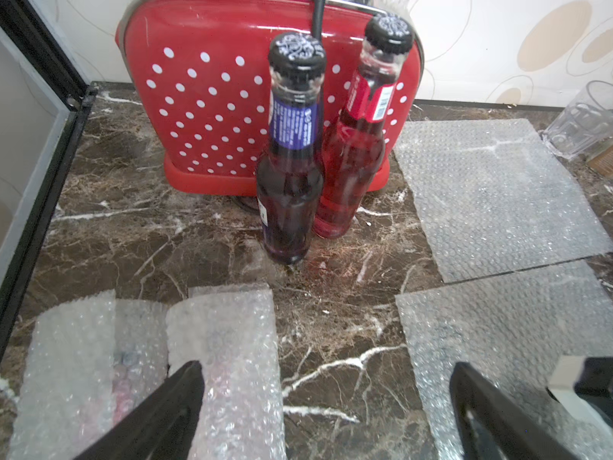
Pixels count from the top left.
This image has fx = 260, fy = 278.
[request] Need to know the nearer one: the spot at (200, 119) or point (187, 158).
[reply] The spot at (200, 119)
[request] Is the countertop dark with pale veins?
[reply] Yes, it is.
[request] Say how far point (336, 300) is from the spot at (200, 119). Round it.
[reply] About 21 cm
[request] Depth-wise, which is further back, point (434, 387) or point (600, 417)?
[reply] Point (434, 387)
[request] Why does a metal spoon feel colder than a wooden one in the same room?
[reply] Metal conducts heat away from your hand faster than wood does.
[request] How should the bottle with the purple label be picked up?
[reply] Grip it firmly around the body and lift it straight up, without knocking the bottle beside it.
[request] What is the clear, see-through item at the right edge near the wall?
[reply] A drinking glass
